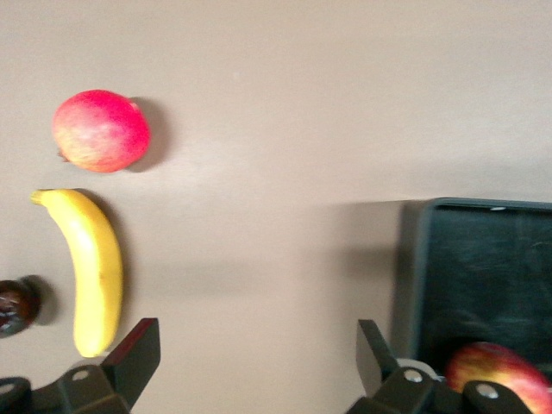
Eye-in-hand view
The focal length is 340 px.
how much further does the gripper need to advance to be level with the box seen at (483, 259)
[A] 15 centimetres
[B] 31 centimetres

A

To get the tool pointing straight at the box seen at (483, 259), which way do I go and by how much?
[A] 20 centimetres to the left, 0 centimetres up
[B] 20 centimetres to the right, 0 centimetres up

B

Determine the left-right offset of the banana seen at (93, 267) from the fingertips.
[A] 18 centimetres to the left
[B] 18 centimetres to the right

A

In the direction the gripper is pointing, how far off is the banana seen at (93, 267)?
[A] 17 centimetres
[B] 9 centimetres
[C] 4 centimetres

A

